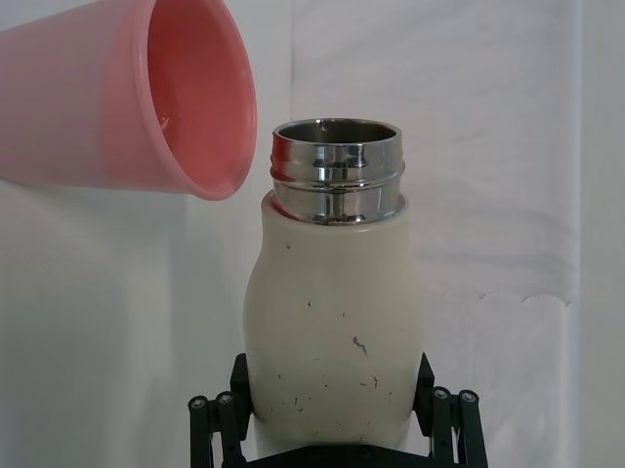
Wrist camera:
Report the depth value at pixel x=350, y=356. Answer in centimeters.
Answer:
I'd estimate 12.2cm.
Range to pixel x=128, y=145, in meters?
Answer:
Roughly 0.105m.
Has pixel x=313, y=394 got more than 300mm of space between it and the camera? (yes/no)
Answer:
No
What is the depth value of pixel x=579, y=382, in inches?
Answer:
Looks like 14.9in.
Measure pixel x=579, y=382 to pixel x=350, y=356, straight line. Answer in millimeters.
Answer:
They're about 375mm apart.
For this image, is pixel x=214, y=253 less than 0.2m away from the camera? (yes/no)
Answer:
No
